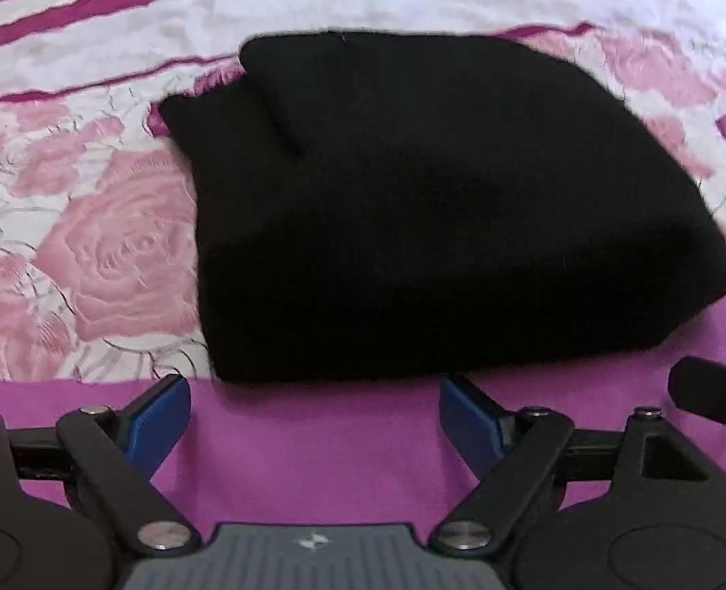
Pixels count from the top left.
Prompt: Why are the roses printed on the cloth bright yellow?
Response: The roses on the cloth are actually pink, not yellow.

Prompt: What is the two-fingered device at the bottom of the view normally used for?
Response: Gripping and picking up objects

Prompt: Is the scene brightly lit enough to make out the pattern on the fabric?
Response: Yes, it's well lit

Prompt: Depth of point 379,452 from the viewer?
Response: ~6.3 inches.

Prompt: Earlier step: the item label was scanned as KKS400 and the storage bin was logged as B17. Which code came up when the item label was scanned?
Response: The item label was scanned as KKS400.

